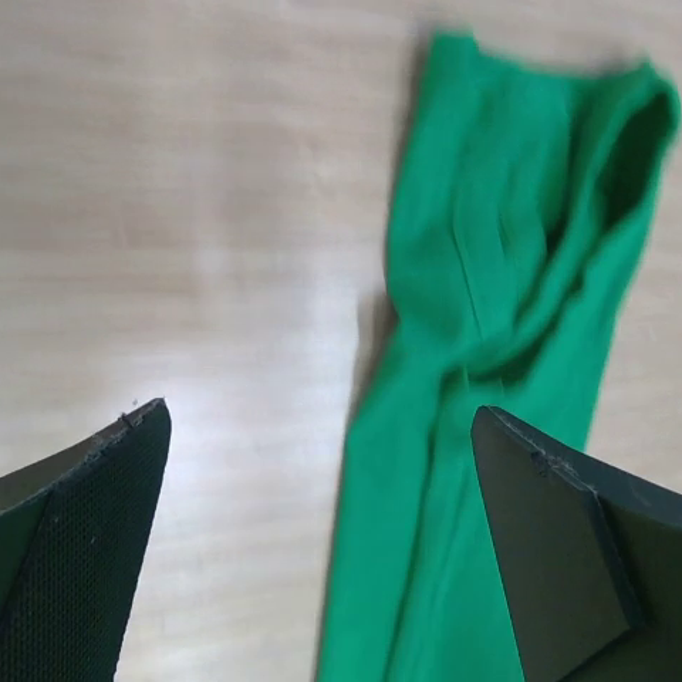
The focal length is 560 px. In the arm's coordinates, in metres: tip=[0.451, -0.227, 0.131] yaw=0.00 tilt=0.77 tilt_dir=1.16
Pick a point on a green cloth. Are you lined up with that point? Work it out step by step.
Green cloth: at (522, 216)
Going straight down, the gripper lands at: (233, 340)
Gap right in the image: about 0.157 m
Gap up in the image: about 0.058 m
Image right, in the arm's axes = (cos(yaw), sin(yaw)) = (cos(0.00), sin(0.00)) = (1.000, 0.000)
Image up, in the arm's axes = (-sin(yaw), cos(yaw)) = (0.000, 1.000)
Move = gap right * image right + gap up * image up = 0.157 * (1.000, 0.000) + 0.058 * (0.000, 1.000) = (0.157, 0.058) m
Goal = tip + move = (0.451, -0.227) + (0.157, 0.058) = (0.608, -0.169) m
Distance to move = sqrt(0.157^2 + 0.058^2) = 0.167 m
Lined up (within 0.02 m)? 0.167 >= 0.02, so no
